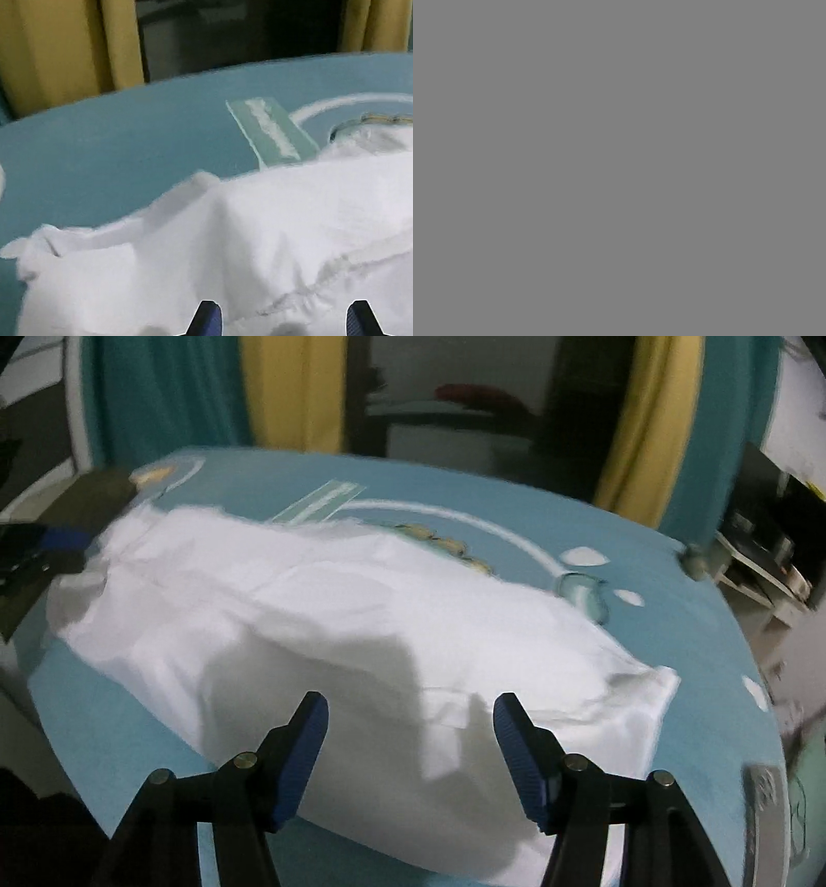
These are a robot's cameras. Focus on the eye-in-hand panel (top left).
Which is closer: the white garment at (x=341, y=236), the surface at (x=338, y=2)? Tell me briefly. The white garment at (x=341, y=236), by the look of it.
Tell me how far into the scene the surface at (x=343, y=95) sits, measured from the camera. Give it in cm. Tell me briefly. Approximately 38.4 centimeters.
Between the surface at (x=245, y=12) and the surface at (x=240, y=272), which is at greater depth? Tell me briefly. The farther one is the surface at (x=245, y=12).
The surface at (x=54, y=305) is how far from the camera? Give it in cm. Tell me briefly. 17.5 centimeters or so.
